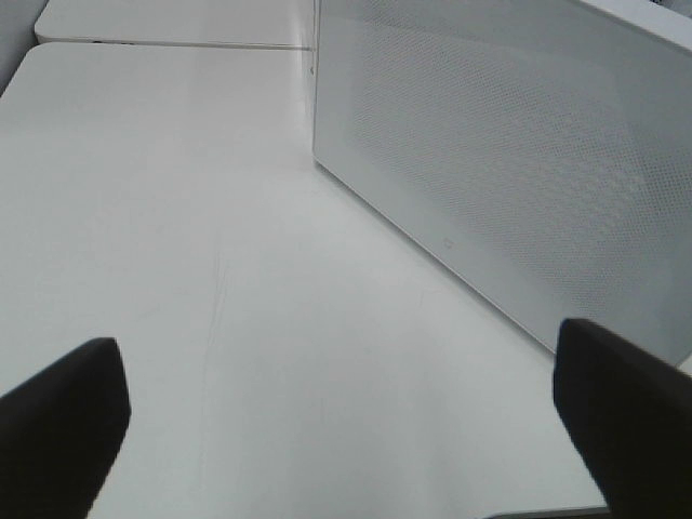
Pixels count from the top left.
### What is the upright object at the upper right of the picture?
a grey perforated panel

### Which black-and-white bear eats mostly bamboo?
the giant panda

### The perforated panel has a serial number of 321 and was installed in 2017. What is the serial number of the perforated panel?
The perforated panel's serial number is 321.

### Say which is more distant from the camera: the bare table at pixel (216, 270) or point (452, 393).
the bare table at pixel (216, 270)

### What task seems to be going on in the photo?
No clear task is under way, as the gripper is just open above an empty tabletop.

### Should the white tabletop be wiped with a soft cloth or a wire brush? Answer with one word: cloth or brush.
Cloth

